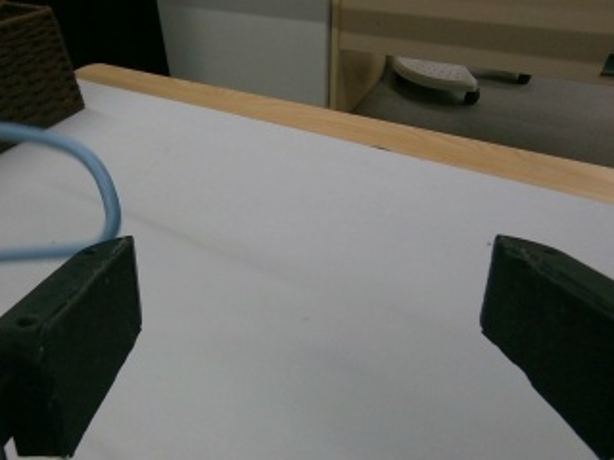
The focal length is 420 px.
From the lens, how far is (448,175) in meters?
0.39

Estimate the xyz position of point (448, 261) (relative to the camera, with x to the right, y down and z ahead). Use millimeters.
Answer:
(102, 23, 312)

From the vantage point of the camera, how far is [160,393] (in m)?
0.23

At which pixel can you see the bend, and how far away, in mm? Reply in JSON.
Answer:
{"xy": [108, 190], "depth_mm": 376}

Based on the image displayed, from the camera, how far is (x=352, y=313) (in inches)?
10.95

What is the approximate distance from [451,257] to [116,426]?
247mm

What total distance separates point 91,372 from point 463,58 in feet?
4.62

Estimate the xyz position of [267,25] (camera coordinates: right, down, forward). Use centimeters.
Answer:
(-13.8, -70.8, 143.3)

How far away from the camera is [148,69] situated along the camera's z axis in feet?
4.95

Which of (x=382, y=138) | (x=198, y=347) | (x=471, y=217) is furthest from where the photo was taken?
(x=382, y=138)

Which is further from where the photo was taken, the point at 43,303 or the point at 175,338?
the point at 175,338

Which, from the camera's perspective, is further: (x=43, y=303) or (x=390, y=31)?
(x=390, y=31)

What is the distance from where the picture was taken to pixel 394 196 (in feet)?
1.22

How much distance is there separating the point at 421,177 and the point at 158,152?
10.54 inches

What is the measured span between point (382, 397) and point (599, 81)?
1.28 meters

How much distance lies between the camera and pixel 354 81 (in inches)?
64.38

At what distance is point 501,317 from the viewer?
0.10 meters

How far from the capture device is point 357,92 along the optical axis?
170.6cm
